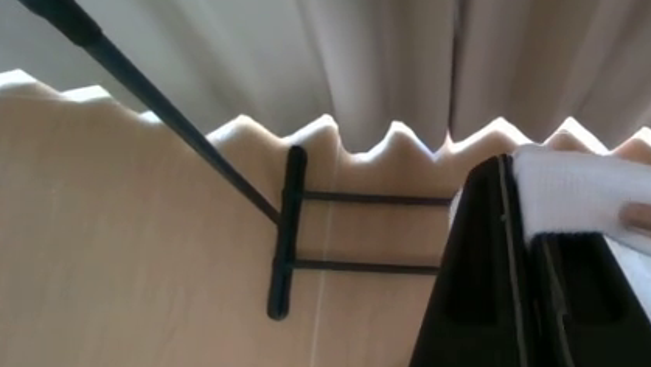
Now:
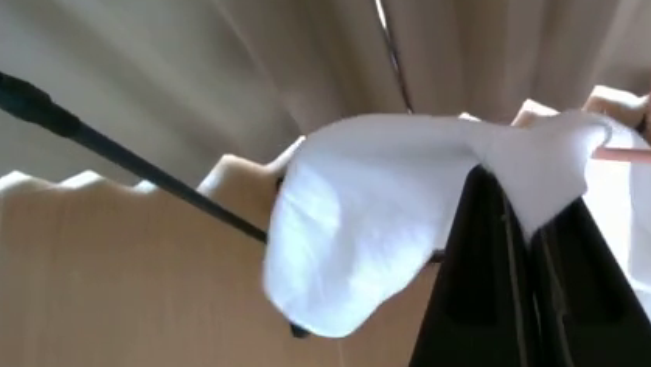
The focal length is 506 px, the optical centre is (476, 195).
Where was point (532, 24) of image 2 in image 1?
[606, 49]
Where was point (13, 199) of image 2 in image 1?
[8, 100]
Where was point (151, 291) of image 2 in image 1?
[130, 229]
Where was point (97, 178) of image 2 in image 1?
[103, 95]
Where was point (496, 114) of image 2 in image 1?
[540, 129]
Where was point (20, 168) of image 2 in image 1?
[24, 68]
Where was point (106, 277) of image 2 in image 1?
[86, 203]
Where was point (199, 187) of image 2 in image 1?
[208, 135]
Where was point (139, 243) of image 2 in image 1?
[129, 176]
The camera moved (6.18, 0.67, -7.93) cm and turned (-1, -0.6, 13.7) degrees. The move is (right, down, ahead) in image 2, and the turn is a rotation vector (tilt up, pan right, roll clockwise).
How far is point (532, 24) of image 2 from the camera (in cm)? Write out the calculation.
Same point in image 1: (606, 49)
Lens distortion: small
Without the rotation = (606, 49) rotated by (1, 0.6, -13.7) degrees = (573, 12)
Parallax in x = 573 − 532 = 41 px
Pixels from centre = 573 − 476 = 97 px
Depth = (focal length × move right − pixels from centre × move ahead) / parallax = (506 × 6.18 − 97 × (-7.93)) / 41 = (3127.08 − (-769.21)) / 41 = 3896.29 / 41 = 95.0 cm
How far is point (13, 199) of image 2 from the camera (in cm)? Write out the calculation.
Same point in image 1: (8, 100)
Lens distortion: small
Without the rotation = (8, 100) rotated by (1, 0.6, -13.7) degrees = (7, 204)
Parallax in x = 7 − 13 = -6 px, too small to triangulate
Estimated depth ≈ 133.6 cm
